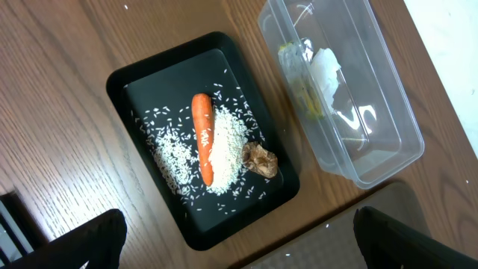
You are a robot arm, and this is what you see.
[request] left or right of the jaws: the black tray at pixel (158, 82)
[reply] left
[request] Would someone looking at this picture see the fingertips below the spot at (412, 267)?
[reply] no
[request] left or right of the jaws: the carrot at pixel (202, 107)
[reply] left
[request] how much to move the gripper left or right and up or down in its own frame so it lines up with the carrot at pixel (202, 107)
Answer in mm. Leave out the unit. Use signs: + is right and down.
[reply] -56, 49
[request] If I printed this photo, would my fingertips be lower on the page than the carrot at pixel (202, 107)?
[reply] yes
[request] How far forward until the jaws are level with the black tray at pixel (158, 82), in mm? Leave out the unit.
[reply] 290
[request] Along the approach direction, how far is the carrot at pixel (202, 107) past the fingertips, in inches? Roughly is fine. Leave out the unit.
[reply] 10
